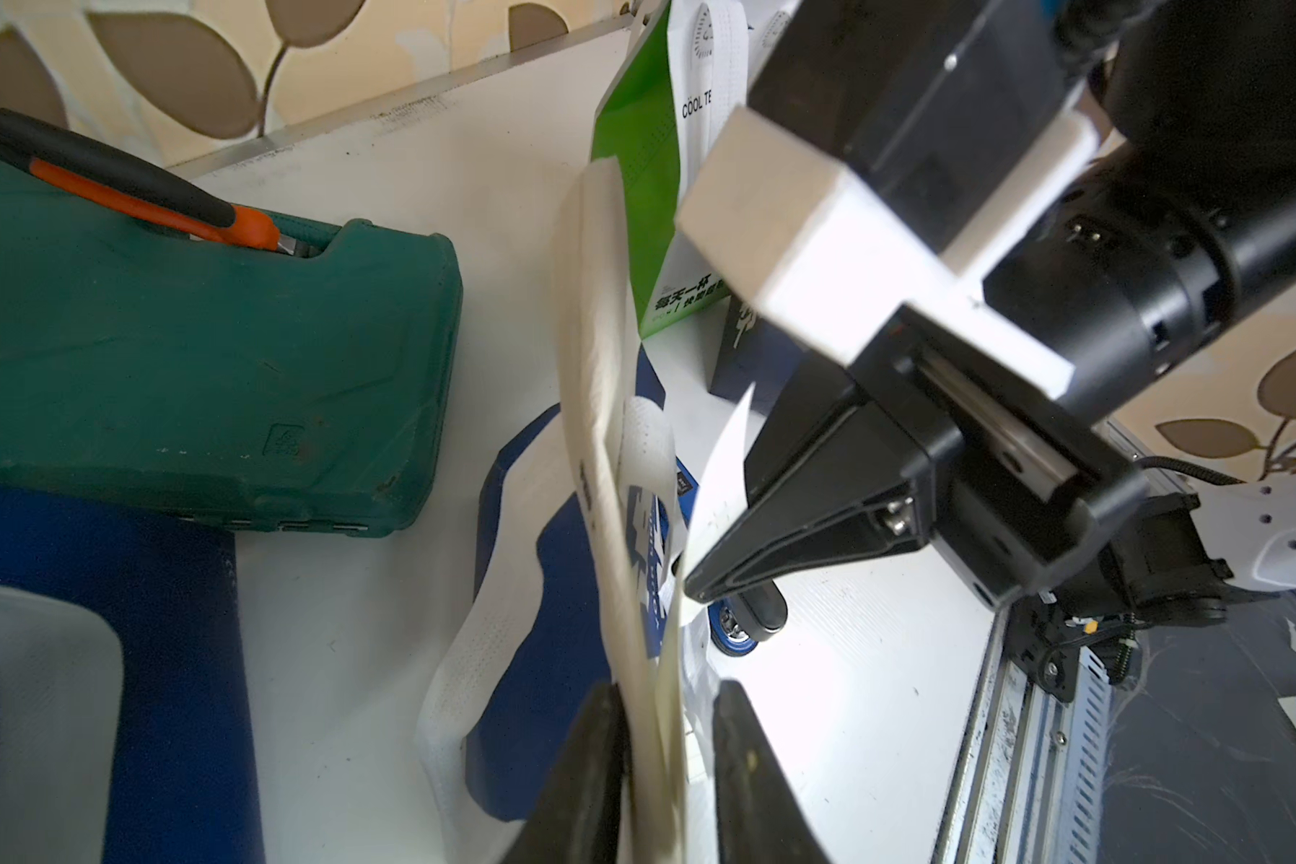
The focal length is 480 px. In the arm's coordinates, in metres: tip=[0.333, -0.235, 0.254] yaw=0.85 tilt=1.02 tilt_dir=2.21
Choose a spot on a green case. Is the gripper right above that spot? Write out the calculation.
Green case: at (211, 383)
Going straight down, the gripper lands at: (670, 705)
Offset right in the picture ≈ -0.194 m
Offset up in the picture ≈ 0.141 m
Picture right, in the arm's axes = (cos(yaw), sin(yaw)) = (cos(0.85), sin(0.85)) = (0.660, 0.751)
Picture up, in the arm's axes = (-sin(yaw), cos(yaw)) = (-0.751, 0.660)
Move = offset right * picture right + offset up * picture up = -0.194 * (0.660, 0.751) + 0.141 * (-0.751, 0.660) = (-0.234, -0.053) m
Goal = tip + move = (0.333, -0.235) + (-0.234, -0.053) = (0.099, -0.288) m
Length of the move = sqrt((-0.234)^2 + (-0.053)^2) = 0.240 m
Lined up (within 0.02 m)? 0.240 >= 0.02, so no
